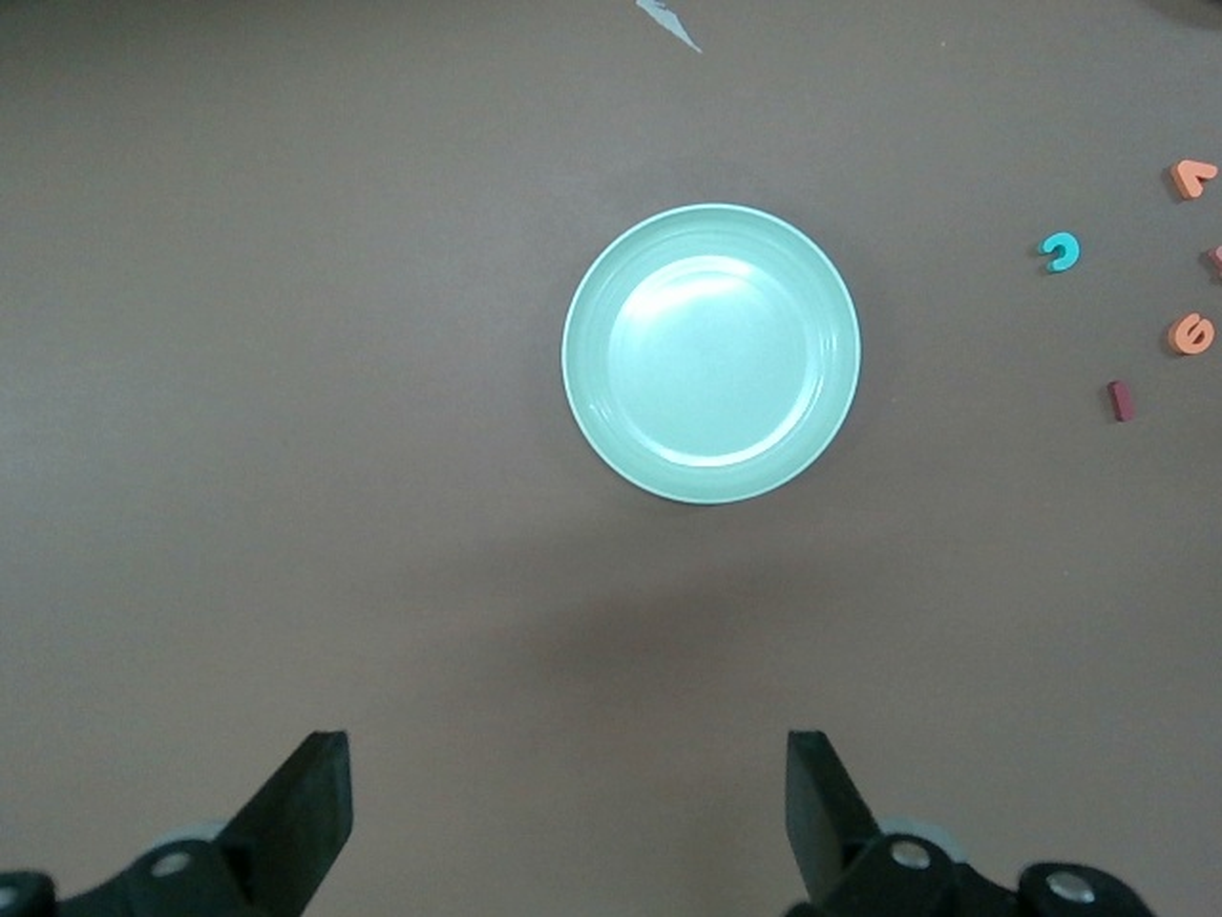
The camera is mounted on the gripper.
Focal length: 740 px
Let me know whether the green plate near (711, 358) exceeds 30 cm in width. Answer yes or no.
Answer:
no
